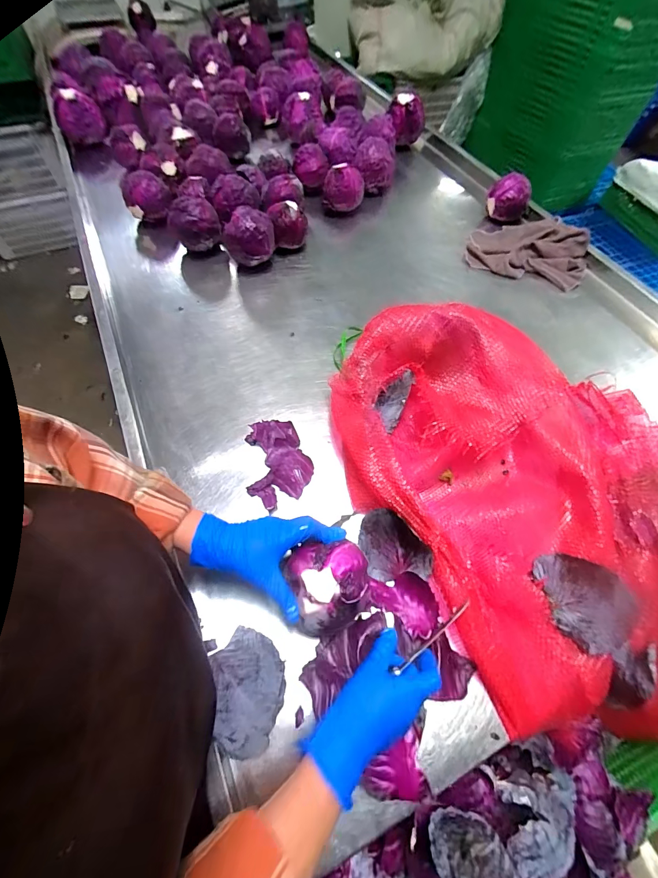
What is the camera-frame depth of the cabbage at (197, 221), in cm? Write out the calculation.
Edge pixels: (194, 196), (194, 253)
Real size parallel to the image plane ≈ 12.8 cm
Size in the image = 253 - 196 = 57 px
Focal length ≈ 360 px
Distance = focal length × real size / size in the image = 360 × 12.8 / 57 = 80.8 cm
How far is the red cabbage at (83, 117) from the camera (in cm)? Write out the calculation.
Edge pixels: (77, 89), (77, 146)
Real size parallel to the image plane ≈ 15.3 cm
Size in the image = 146 - 89 = 57 px
Distance = focal length × real size / size in the image = 360 × 15.3 / 57 = 96.6 cm
